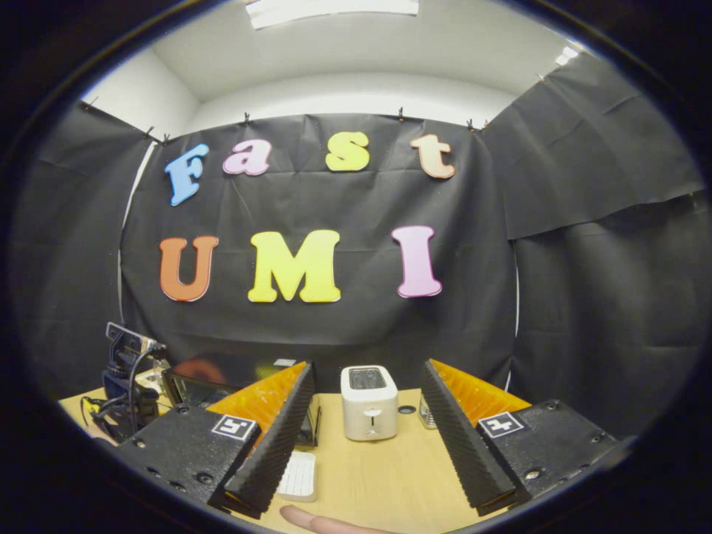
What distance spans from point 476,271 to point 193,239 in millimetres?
1212

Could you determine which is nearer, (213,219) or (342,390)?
(342,390)

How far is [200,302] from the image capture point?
2.711ft

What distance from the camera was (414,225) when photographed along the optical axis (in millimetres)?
915

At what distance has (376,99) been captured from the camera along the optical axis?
3.583ft

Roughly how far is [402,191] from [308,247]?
0.467 meters

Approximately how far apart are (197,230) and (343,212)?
2.117ft

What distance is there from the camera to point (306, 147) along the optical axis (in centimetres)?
96.5

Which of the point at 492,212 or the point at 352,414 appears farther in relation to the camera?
the point at 492,212

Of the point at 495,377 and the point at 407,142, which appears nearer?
the point at 495,377

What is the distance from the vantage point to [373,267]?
884mm

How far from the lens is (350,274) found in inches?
34.69

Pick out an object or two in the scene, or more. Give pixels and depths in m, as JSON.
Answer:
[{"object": "toaster", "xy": [368, 403], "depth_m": 0.408}]

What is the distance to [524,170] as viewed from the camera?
0.775 metres

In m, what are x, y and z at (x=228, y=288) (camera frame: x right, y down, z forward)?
(-0.508, 0.092, 0.849)

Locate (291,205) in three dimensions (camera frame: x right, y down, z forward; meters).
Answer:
(-0.264, -0.287, 0.922)

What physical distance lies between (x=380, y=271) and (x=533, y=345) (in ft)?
2.419

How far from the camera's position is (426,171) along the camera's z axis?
977 mm
